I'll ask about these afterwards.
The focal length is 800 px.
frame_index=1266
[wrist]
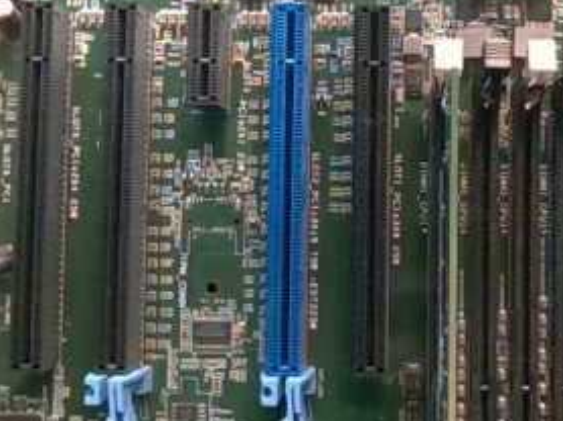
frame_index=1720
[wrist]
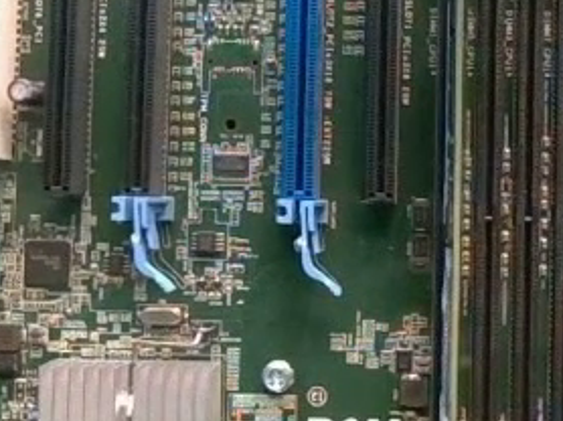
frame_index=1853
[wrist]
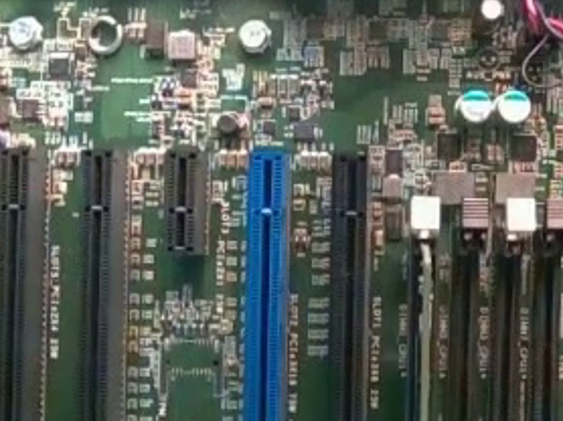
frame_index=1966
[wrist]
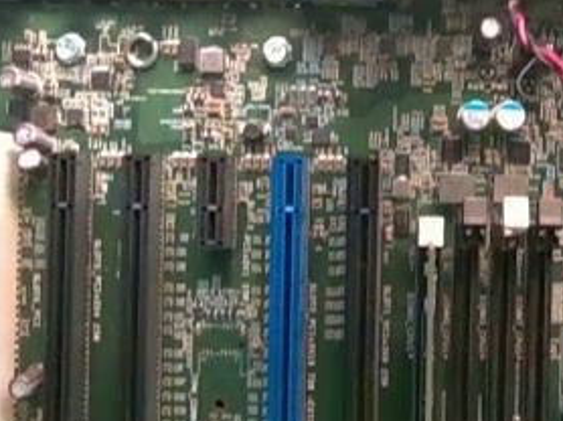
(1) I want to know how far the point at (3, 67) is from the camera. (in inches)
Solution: 9.5 in from the camera.
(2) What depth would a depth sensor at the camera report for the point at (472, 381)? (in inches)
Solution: Maybe 8.7 in.
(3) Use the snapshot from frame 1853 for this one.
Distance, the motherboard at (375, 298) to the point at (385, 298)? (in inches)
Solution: It comes to 0.1 in.
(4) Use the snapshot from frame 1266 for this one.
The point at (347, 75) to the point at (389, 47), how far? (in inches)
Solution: That's roughly 0.6 in.
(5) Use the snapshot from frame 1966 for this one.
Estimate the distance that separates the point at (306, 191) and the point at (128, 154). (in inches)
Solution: ~1.9 in
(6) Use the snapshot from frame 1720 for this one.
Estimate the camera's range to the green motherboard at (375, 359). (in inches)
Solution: About 8.3 in from the camera.
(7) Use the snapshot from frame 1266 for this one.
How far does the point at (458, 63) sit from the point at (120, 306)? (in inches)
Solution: My estimate is 4.0 in.
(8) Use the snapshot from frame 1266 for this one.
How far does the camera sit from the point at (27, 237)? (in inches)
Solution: I'd estimate 8.2 in.
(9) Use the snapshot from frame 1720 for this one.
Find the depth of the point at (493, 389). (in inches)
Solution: 8.0 in or so.
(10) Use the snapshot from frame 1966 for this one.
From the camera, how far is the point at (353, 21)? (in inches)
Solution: 8.9 in from the camera.
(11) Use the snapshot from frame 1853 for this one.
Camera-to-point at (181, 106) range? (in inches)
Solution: About 8.3 in.
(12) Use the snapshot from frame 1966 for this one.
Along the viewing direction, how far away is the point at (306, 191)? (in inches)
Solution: That's 8.8 in.
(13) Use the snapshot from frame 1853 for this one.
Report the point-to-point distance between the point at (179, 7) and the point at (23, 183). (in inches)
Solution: About 2.3 in, straight-line.
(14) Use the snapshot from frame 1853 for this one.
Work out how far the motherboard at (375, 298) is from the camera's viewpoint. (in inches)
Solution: I'd say 8.0 in.
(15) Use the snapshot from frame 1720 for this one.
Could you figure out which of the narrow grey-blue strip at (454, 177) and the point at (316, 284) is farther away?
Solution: The farther one is the point at (316, 284).
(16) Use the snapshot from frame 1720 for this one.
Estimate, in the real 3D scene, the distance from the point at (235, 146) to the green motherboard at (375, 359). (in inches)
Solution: That's roughly 2.7 in.
